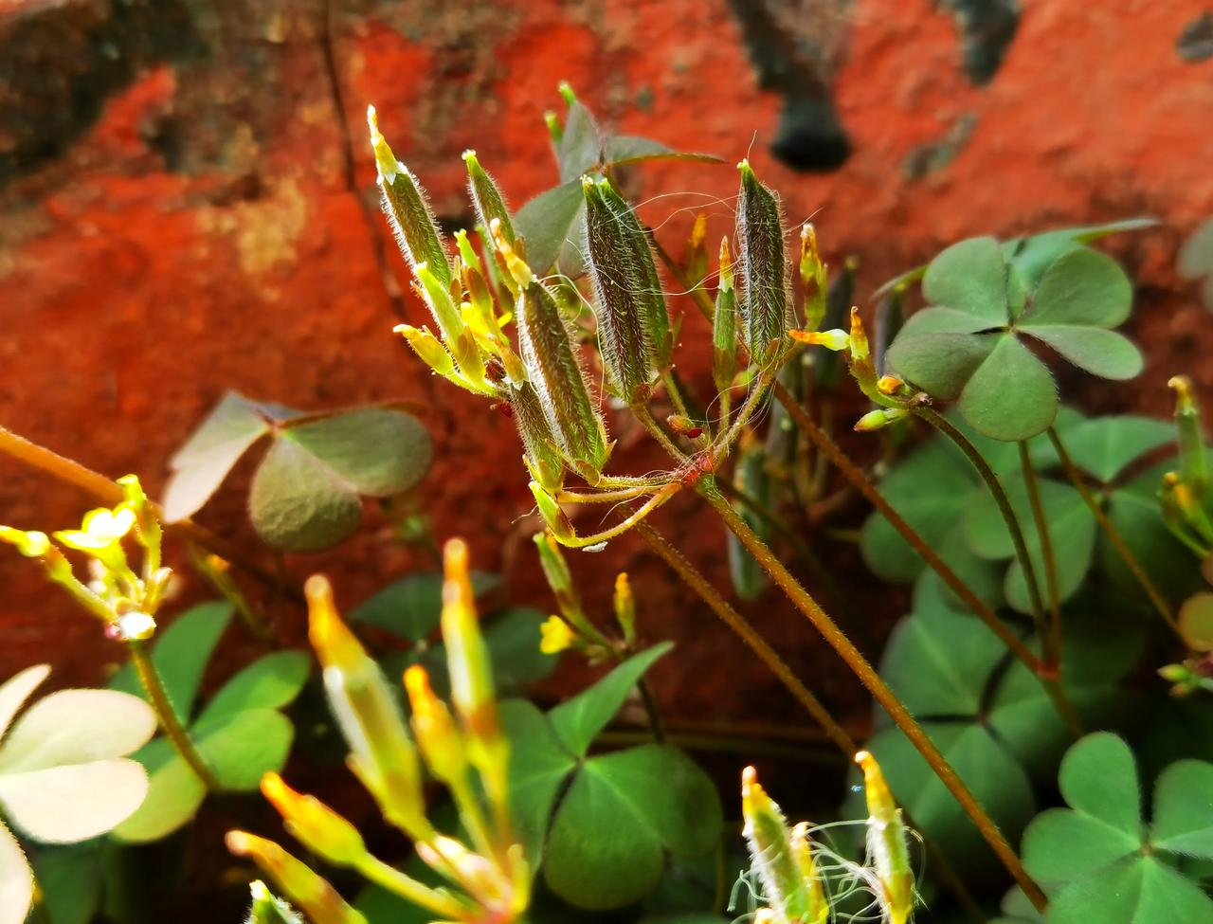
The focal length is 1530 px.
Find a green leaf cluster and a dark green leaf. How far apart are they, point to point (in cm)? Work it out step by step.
Green leaf cluster: pixel (1068, 516), depth ≈ 11.4 cm
Dark green leaf: pixel (628, 824), depth ≈ 10.2 cm
Difference in the image plane ≈ 3.9 cm
Depth difference = 11.4 - 10.2 = 1.2 cm
Straight-line distance = √(difference in the image plane² + depth difference²) = √(3.9² + 1.2²) = 4.1 cm
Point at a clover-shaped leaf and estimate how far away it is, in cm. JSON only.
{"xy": [984, 716], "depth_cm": 11.3}
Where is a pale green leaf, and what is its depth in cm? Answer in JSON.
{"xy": [369, 447], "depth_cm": 11.3}
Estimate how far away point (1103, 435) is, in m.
0.117
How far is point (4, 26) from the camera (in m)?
0.116
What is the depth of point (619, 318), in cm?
8.8
